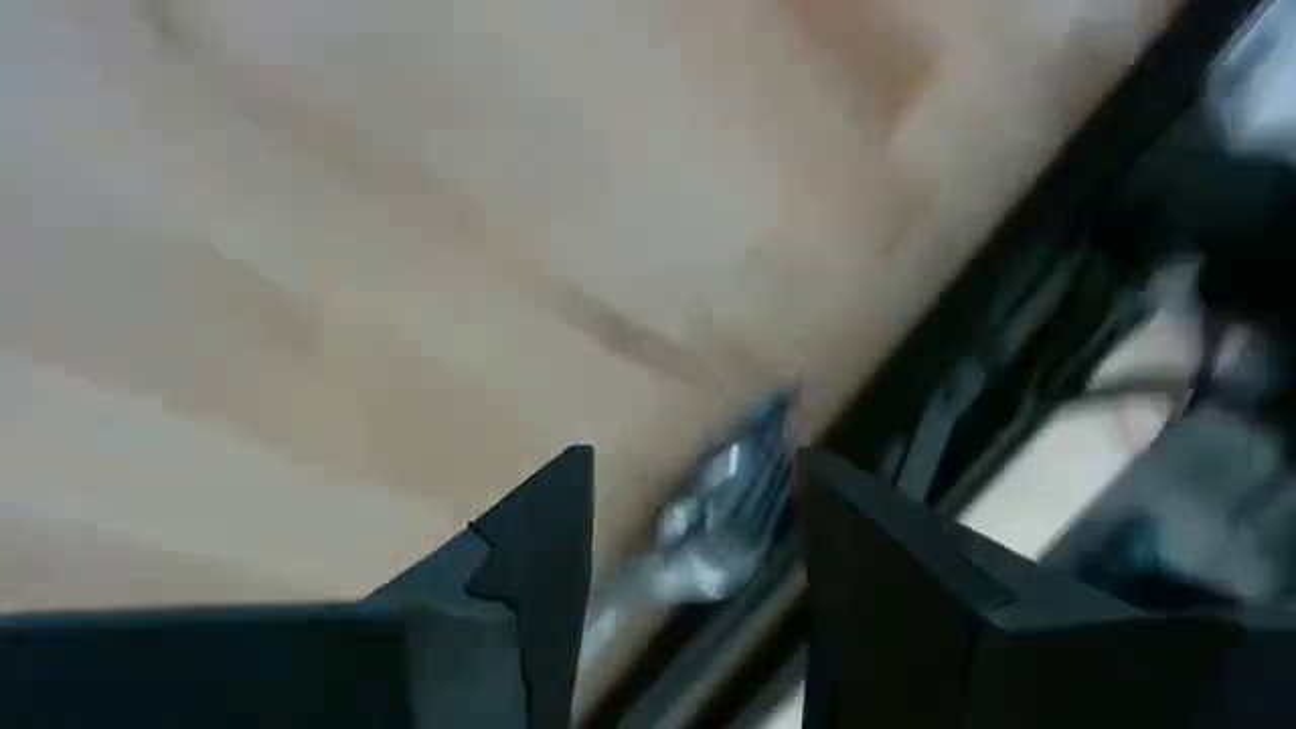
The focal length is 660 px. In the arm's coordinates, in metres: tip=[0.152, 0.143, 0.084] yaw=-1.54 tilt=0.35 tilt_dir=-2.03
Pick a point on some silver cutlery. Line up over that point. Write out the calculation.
Silver cutlery: at (719, 507)
Where the gripper would land: (588, 275)
Offset right in the image ≈ 0.044 m
Offset up in the image ≈ -0.093 m
Image right, in the arm's axes = (cos(yaw), sin(yaw)) = (cos(-1.54), sin(-1.54)) = (0.031, -1.000)
Image up, in the arm's axes = (-sin(yaw), cos(yaw)) = (1.000, 0.031)
Move = offset right × image right + offset up × image up = 0.044 × (0.031, -1.000) + (-0.093) × (1.000, 0.031) = (-0.092, -0.047) m
New position = tip + move = (0.152, 0.143) + (-0.092, -0.047) = (0.060, 0.096) m
Length of the move = √((-0.092)² + (-0.047)²) = 0.103 m
Lined up before moving (within 0.02 m)? 0.103 ≥ 0.02, so no
